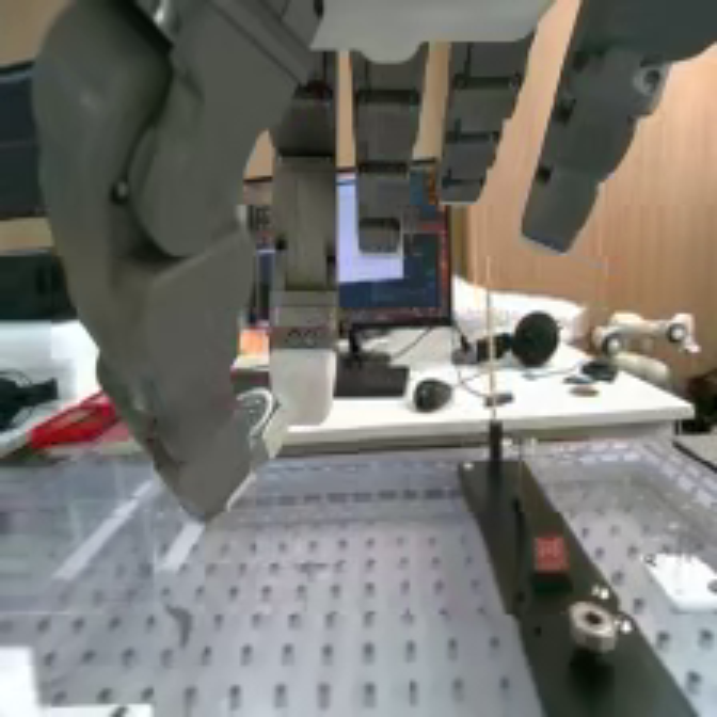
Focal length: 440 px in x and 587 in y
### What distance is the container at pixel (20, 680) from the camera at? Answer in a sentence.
The range from the camera to the container at pixel (20, 680) is 0.255 meters.

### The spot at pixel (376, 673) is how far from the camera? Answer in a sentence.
The depth of the spot at pixel (376, 673) is 0.245 meters.

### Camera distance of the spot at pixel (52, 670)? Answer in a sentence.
The z-distance from the camera to the spot at pixel (52, 670) is 0.259 meters.

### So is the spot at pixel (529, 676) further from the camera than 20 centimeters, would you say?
Yes.

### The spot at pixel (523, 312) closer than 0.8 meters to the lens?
No.

